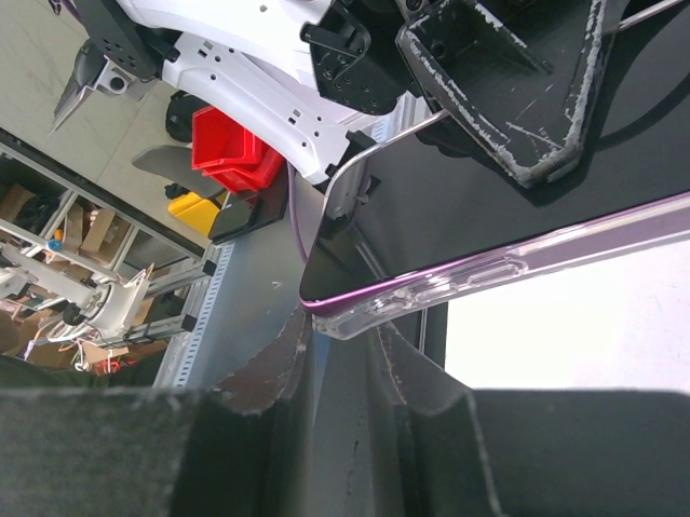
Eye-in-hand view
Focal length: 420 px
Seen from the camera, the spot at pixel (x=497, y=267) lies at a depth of 9.3 cm.
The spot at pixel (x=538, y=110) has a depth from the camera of 10.2 cm.
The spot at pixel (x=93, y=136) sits 239.8 cm from the camera.
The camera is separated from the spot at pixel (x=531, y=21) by 11.7 cm.
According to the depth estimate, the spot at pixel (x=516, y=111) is 10.6 cm from the camera.
